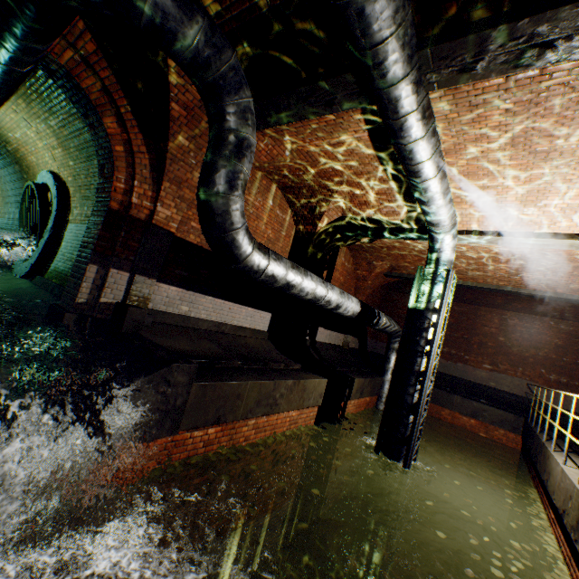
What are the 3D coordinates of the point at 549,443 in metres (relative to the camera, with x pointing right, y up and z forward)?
(6.45, -3.83, 7.18)

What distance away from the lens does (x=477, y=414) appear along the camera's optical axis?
39.5 ft

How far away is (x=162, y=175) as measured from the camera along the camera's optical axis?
17.7 feet

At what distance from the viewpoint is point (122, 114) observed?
4.84 meters

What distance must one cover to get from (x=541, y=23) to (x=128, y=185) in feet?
18.9

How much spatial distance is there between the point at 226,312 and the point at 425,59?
244 inches

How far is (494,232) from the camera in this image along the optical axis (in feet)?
21.7

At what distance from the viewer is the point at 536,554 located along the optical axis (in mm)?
5996

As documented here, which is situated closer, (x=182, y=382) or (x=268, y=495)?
(x=182, y=382)

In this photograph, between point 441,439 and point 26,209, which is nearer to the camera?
point 26,209

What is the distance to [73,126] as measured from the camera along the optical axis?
6781 millimetres

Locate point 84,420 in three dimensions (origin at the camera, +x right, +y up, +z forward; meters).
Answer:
(-2.18, -1.39, 3.08)

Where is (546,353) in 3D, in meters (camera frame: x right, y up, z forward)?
(11.58, -2.87, 13.02)

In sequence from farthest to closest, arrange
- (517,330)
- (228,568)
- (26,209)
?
(517,330) > (26,209) > (228,568)

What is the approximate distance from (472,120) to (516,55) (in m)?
1.41

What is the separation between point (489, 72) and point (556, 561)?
6860 mm

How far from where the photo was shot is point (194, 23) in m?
2.98

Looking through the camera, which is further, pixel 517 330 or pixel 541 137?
pixel 517 330

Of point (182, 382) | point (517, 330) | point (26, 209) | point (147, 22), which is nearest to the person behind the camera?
point (147, 22)

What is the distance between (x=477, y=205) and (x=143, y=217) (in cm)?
678

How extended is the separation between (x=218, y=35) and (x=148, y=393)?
424 cm

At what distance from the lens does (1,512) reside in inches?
107

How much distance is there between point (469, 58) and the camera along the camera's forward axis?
9.67 ft
